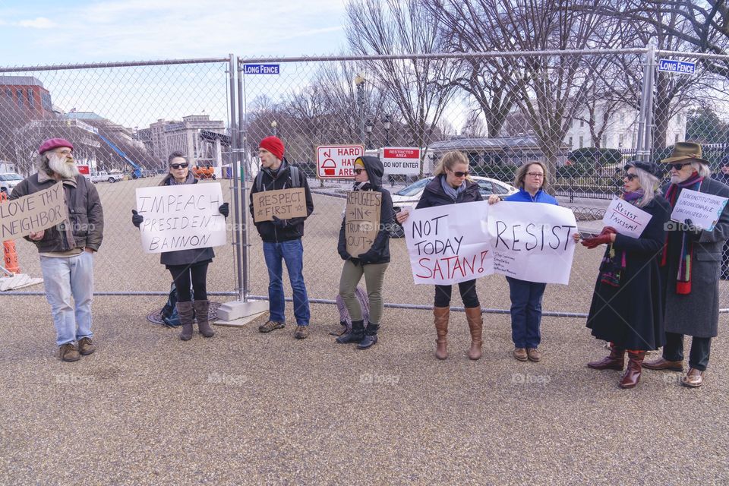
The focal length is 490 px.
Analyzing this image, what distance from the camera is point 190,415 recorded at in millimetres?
3461

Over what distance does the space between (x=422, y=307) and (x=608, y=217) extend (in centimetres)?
255

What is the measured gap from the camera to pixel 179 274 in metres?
4.94

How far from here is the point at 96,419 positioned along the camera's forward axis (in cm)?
341

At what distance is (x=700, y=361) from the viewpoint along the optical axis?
3.96m

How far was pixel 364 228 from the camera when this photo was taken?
4.63 m

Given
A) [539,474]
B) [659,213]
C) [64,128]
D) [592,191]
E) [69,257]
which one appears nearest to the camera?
[539,474]

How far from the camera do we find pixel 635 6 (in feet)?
50.9

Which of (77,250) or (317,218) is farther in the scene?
(317,218)

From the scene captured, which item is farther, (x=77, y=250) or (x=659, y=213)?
(x=77, y=250)

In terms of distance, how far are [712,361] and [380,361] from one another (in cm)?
298

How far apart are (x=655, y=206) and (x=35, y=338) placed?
19.2 feet

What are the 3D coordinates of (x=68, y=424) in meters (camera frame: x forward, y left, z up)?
(3.36, 2.02, -1.23)

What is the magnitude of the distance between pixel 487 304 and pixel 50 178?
196 inches

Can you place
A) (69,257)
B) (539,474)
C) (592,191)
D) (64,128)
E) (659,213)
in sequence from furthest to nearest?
(592,191), (64,128), (69,257), (659,213), (539,474)

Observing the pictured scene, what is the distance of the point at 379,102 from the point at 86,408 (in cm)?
883

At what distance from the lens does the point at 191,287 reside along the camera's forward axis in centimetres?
556

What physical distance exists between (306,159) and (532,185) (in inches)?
98.3

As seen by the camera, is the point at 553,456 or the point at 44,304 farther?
the point at 44,304

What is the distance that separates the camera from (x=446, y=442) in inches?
123

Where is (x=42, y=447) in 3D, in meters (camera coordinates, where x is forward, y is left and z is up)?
(3.07, 2.00, -1.27)

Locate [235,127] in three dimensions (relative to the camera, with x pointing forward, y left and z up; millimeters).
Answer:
(5312, 1387, 1248)

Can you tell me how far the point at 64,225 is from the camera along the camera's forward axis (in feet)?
14.2
